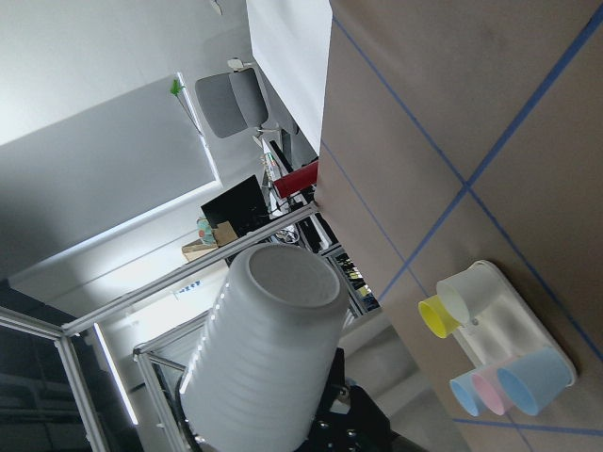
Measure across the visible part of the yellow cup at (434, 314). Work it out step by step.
True size ≈ 7.0 cm
Edges: (424, 301), (449, 332)
Size in the image = sqrt((449 - 424)^2 + (332 - 301)^2) = 40 px
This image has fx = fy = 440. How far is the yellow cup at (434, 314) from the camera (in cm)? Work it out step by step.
Depth = focal length * true size / size in the image = 440 * 7.0 / 40 = 77.0 cm
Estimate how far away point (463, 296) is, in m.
0.664
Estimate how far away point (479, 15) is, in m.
0.489
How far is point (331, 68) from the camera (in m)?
0.902
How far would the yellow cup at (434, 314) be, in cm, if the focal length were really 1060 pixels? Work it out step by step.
Depth = focal length * true size / size in the image = 1060 * 7.0 / 40 = 185.5 cm
